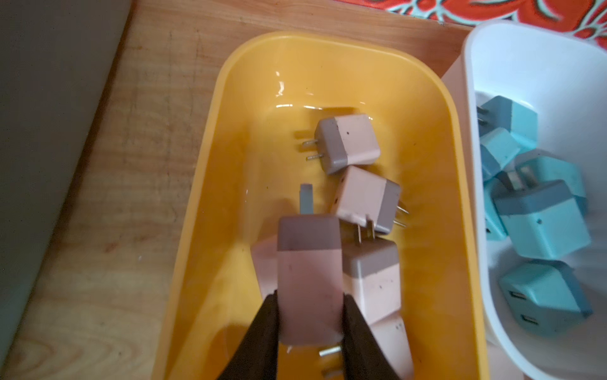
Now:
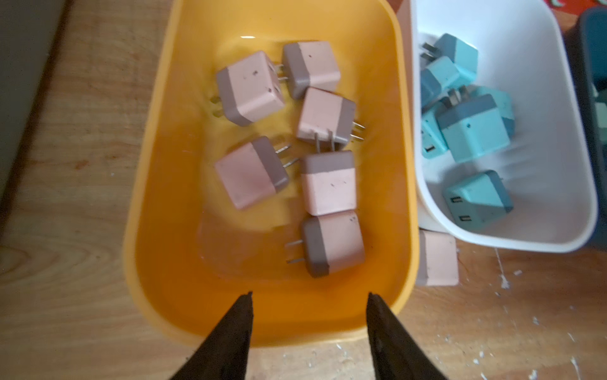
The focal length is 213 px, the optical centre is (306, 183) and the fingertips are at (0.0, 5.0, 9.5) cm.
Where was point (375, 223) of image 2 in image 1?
[423, 329]
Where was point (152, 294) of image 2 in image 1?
out of view
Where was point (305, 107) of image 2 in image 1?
[344, 191]
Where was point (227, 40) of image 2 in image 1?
[263, 111]
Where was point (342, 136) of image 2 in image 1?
[385, 225]
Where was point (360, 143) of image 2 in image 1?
[403, 228]
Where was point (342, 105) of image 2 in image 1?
[385, 189]
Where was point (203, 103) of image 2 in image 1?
[238, 182]
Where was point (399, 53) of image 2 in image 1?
[457, 141]
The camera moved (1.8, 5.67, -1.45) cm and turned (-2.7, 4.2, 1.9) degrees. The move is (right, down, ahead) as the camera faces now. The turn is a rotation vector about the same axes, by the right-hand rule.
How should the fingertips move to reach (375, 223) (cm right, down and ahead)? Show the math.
Same point in image 1: (423, 329)
Lens distortion: small
With the camera's turn undone = (423, 329) rotated by (2.7, -4.2, -1.9) degrees = (405, 306)
Shift in y = 306 − 223 = 83 px
Pixels from centre = 306 − 183 = 123 px
Depth = (focal length × move down − pixels from centre × move ahead) ÷ shift = (213 × 5.67 − 123 × (-1.45)) ÷ 83 = (1207.71 − (-178.35)) ÷ 83 = 1386.06 ÷ 83 = 16.7 cm
Right of the camera ≈ 5.4 cm
Down from the camera ≈ 2.9 cm
Offset = (right, down, depth) − fingertips = (5.4, 2.9, 16.7) − (0.0, 5.0, 9.5) = (5.4, -2.1, 7.2) cm
Between the fingers? no
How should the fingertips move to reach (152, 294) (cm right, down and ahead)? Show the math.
Same point in image 1: out of view, so can't triangulate
Depth by eye ≈ 10.6 cm
Right of the camera ≈ -7.7 cm
Down from the camera ≈ 5.2 cm
Offset = (right, down, depth) − fingertips = (-7.7, 5.2, 10.6) − (0.0, 5.0, 9.5) = (-7.7, 0.2, 1.1) cm
Between the fingers? no
